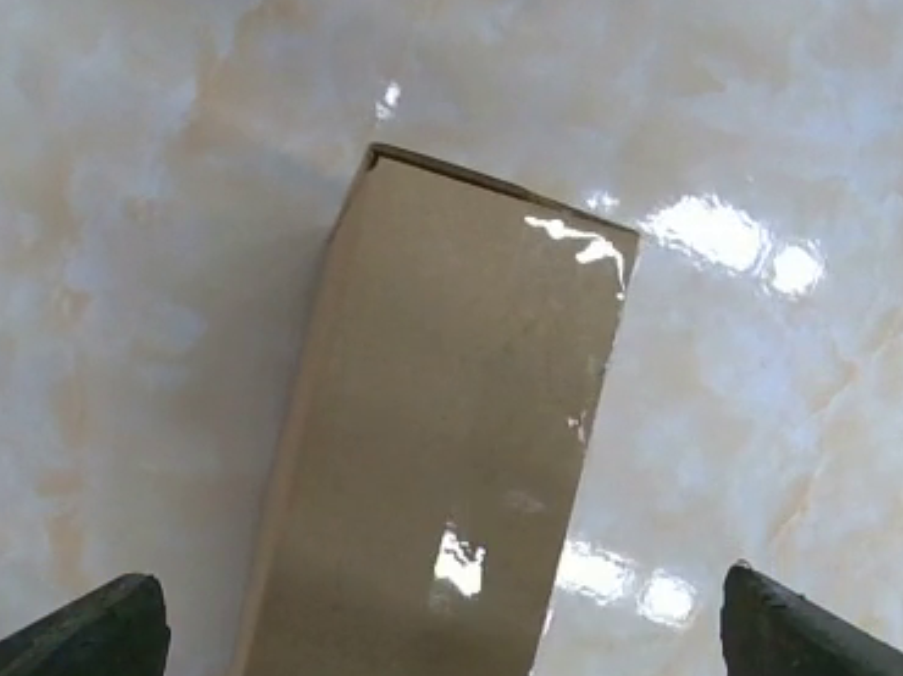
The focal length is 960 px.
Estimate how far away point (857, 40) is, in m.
0.269
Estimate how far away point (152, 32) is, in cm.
23.9
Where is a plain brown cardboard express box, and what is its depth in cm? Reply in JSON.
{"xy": [472, 296], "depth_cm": 16.5}
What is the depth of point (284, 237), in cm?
24.9
